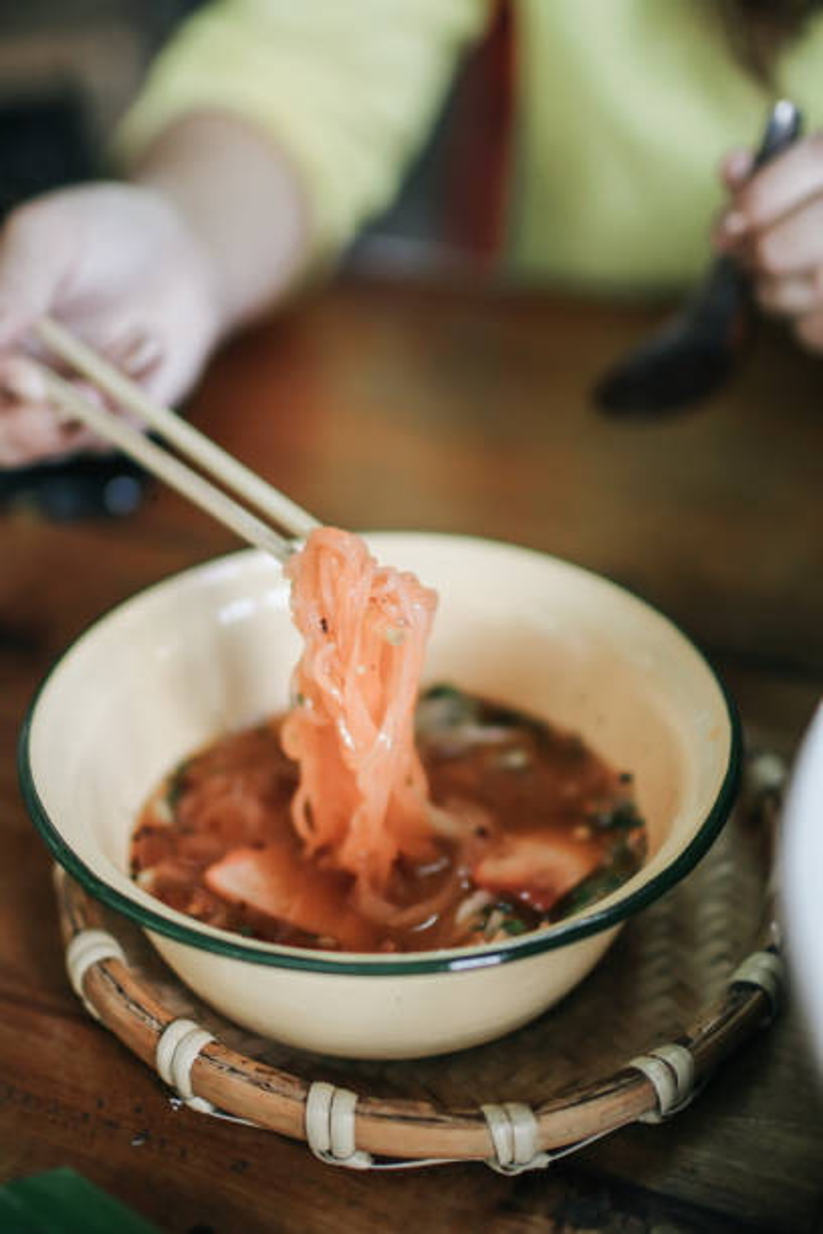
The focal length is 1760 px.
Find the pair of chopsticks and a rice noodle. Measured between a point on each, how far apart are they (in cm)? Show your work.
Pair of chopsticks: at (176, 438), depth ≈ 45.4 cm
Rice noodle: at (360, 708), depth ≈ 43.4 cm
Gap across the image ≈ 8.4 cm
Depth gap = 45.4 - 43.4 = 2.0 cm
Straight-line distance = √(gap across the image² + depth gap²) = √(8.4² + 2.0²) = 8.6 cm
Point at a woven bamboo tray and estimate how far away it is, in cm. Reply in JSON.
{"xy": [503, 1081], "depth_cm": 39.4}
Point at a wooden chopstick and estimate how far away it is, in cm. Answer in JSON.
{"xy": [172, 430], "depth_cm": 45.4}
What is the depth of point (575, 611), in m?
0.469
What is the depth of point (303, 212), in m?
0.757
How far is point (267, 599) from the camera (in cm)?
48.2
